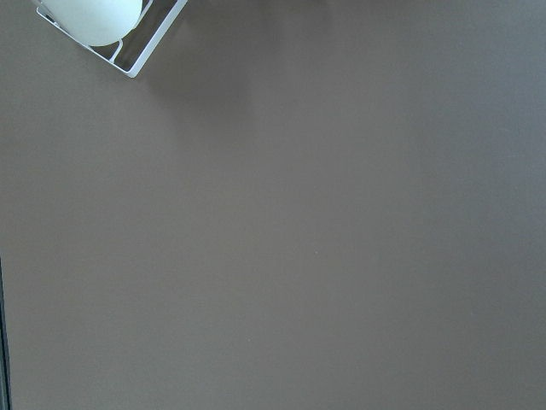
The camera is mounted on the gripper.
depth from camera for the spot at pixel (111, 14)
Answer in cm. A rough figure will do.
33 centimeters
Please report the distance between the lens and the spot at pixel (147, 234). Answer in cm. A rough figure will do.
42 centimeters
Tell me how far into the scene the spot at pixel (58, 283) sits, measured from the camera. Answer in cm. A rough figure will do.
43 centimeters
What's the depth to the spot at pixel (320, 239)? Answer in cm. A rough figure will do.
41 centimeters
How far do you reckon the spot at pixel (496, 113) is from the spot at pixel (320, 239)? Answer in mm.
224 millimeters
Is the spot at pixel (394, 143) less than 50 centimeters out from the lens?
yes
